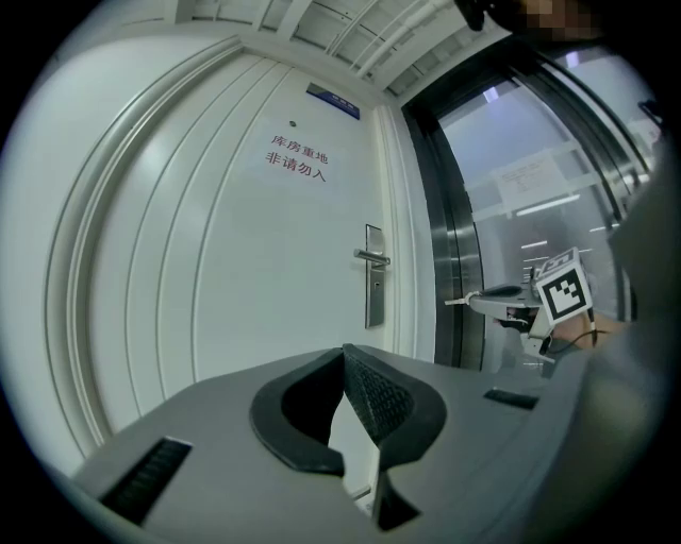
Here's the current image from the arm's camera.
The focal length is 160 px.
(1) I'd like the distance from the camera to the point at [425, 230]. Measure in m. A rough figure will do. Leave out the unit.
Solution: 0.68
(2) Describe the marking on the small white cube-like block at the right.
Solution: It has a black square marker with a blocky white pattern inside it.
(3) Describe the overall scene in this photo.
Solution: A wide fisheye view shows a white door with a metal handle and a paper sign in red Chinese characters, next to dark-framed glass. A grey gripper with black fingers fills the bottom of the view, and another gripper-like device with a square black-and-white marker is visible at the right. White beams and pipes run across the ceiling.
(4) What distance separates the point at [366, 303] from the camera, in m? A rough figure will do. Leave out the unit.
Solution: 0.47
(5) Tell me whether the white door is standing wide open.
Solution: No, the white door is not standing wide open.
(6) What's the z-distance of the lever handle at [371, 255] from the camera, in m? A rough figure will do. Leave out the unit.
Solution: 0.42
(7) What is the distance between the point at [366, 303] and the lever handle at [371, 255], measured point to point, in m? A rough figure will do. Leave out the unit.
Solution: 0.15
